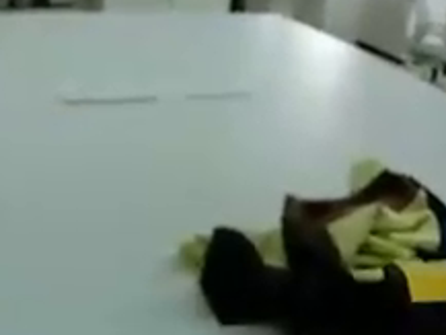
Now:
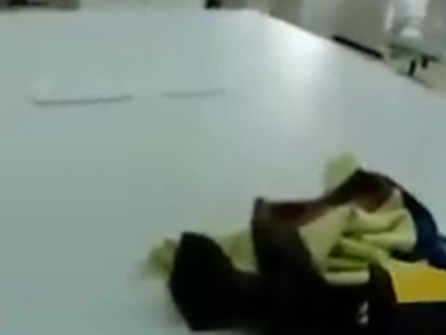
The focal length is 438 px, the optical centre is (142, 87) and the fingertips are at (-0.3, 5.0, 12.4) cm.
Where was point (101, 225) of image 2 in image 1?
[129, 221]
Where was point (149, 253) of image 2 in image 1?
[177, 249]
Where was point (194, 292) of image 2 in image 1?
[224, 287]
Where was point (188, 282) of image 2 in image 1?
[219, 277]
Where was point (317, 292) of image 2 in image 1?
[344, 289]
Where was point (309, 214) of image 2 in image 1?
[336, 212]
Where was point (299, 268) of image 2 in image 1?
[327, 265]
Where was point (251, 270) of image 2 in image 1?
[281, 266]
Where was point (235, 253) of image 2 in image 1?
[265, 249]
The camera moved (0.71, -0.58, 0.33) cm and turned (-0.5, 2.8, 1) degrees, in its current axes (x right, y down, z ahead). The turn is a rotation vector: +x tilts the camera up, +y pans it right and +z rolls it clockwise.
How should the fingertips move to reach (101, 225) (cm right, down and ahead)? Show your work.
Match in image 1: (129, 221)
Lens distortion: small
Without the rotation = (129, 221) rotated by (0.5, -2.8, -1) degrees = (110, 218)
Parallax in x = 110 - 101 = 9 px, too small to triangulate
Estimated depth ≈ 35.5 cm
Right of the camera ≈ -3.4 cm
Down from the camera ≈ 11.6 cm
From the fingertips = (right, down, depth) - fingertips = (-3.4, 11.6, 35.5) - (-0.3, 5.0, 12.4) = (-3.1, 6.6, 23.1) cm
Between the fingers? no
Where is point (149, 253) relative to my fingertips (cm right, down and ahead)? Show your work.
Match in image 1: (177, 249)
Lens distortion: small
Without the rotation = (177, 249) rotated by (0.5, -2.8, -1) degrees = (158, 244)
Parallax in x = 158 - 149 = 9 px, too small to triangulate
Estimated depth ≈ 32.4 cm
Right of the camera ≈ 0.5 cm
Down from the camera ≈ 13.0 cm
From the fingertips = (right, down, depth) - fingertips = (0.5, 13.0, 32.4) - (-0.3, 5.0, 12.4) = (0.8, 8.0, 20.0) cm
Between the fingers? no
